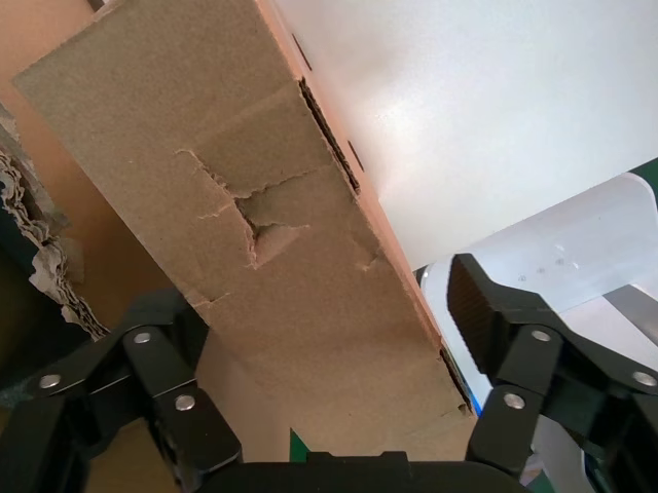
Distance of the point at (98, 36) from the lens? [cm] Tell me briefly.
Around 8.0 cm.
Please report the distance between the lens and the box seen at (272, 204). [cm] Tell me briefly.
Estimated at 10.1 cm.
Can you tell how far the point at (96, 153) is from the camera? [cm] Tell me briefly.
The camera is 9.0 cm from the point at (96, 153).
what's the real distance the point at (253, 359) to the box seen at (272, 204)
[cm] Tell me briefly.
Somewhere around 4.5 cm.
Give me the range from the camera to the point at (396, 315). [cm] Tell me briefly.
Roughly 11.9 cm.
How far into the scene is the point at (253, 359), counting from the camera? [cm] Tell me briefly.
Depth: 12.0 cm.
